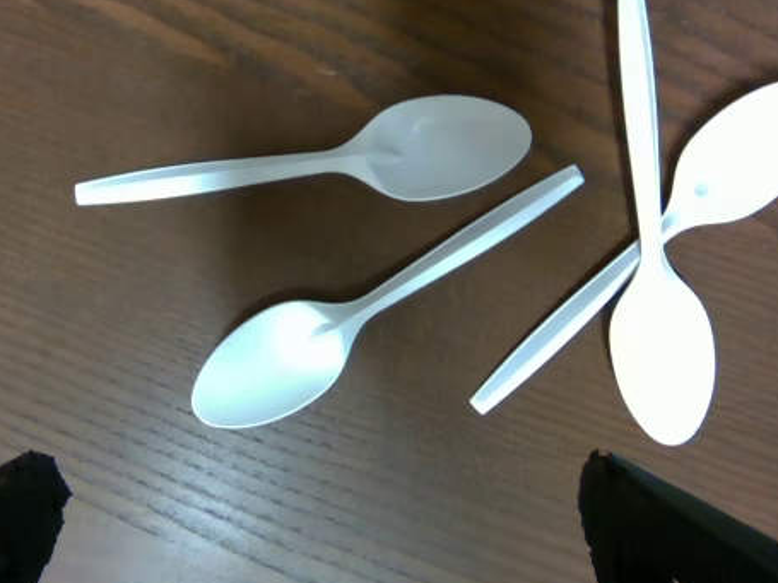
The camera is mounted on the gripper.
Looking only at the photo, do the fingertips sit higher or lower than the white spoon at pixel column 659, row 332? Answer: lower
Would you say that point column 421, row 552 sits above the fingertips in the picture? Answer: no
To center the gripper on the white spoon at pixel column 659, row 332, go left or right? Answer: right
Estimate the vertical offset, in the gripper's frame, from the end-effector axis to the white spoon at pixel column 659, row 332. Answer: 34 millimeters down
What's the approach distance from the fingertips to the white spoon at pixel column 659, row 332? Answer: 108 millimeters
